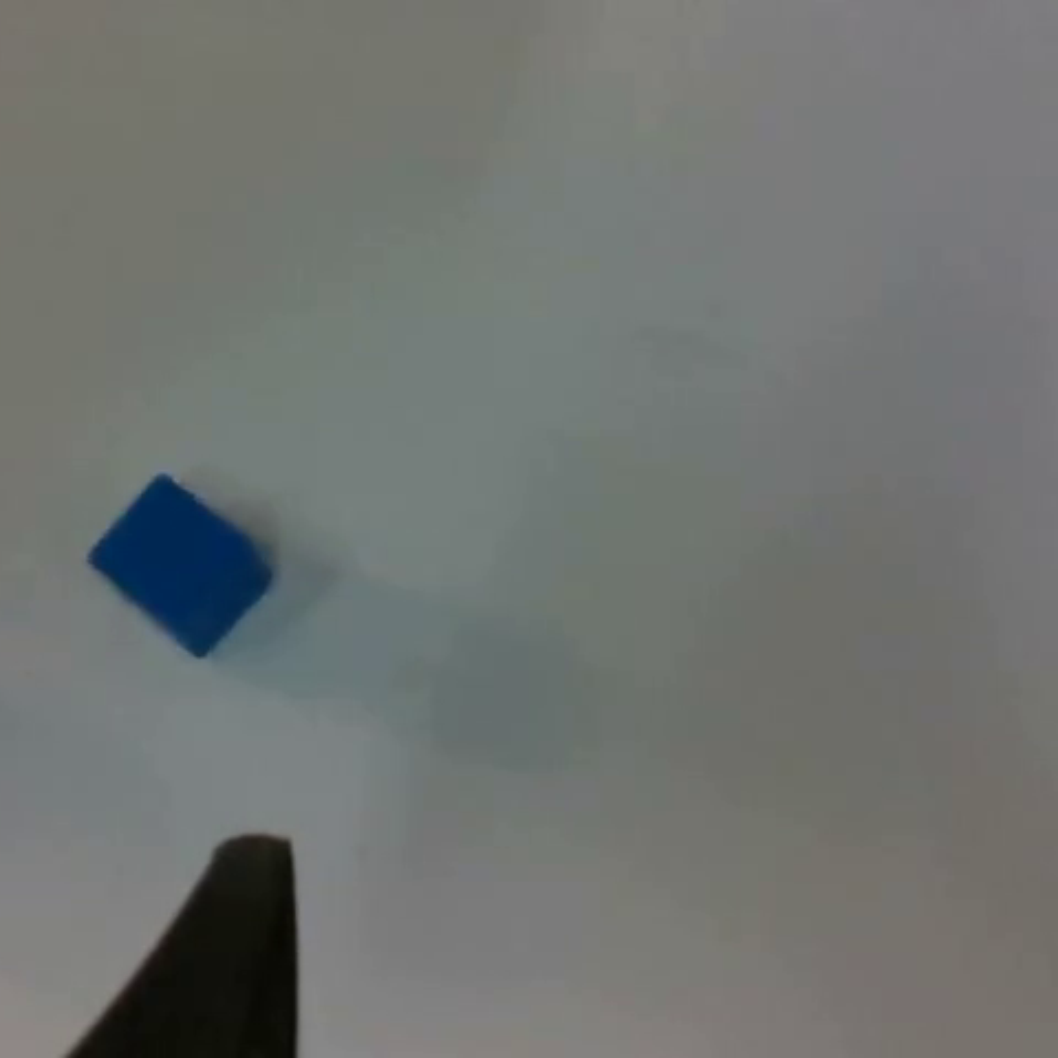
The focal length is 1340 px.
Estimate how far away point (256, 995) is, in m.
0.09
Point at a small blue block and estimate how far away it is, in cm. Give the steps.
Position in the image: (173, 556)
Edges: (126, 513), (240, 614)
Apparent size = sqrt((240 - 126)**2 + (614 - 513)**2) = 152 px
Actual size ~ 3.8 cm
Depth = focal length * actual size / apparent size = 1340 * 3.8 / 152 = 33.5 cm
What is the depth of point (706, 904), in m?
0.30
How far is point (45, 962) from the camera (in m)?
0.32
